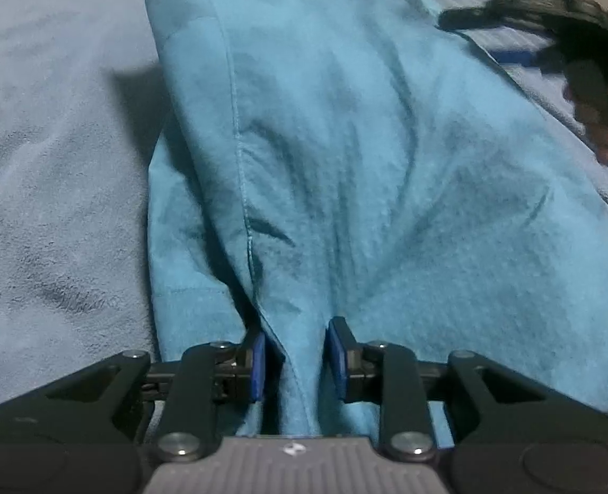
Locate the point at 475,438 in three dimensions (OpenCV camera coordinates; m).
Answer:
(0.032, 0.035, 0.062)

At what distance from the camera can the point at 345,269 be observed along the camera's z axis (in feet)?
0.51

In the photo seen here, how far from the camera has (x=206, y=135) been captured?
0.16 m

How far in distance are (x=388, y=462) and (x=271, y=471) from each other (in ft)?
0.07

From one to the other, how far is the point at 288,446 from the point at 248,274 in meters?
0.08

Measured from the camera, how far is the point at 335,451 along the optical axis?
0.06 meters

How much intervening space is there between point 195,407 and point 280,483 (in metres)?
0.03

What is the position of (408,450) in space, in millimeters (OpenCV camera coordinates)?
(18, 36, 61)

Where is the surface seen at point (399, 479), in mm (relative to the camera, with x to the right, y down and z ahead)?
(16, 39, 57)

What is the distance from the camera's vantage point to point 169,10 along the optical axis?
16.9 cm

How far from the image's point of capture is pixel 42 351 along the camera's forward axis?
0.17 meters

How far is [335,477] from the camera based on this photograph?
2.30 inches

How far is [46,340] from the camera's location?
177 millimetres

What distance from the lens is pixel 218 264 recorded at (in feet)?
0.51

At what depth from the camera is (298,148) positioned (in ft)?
0.53
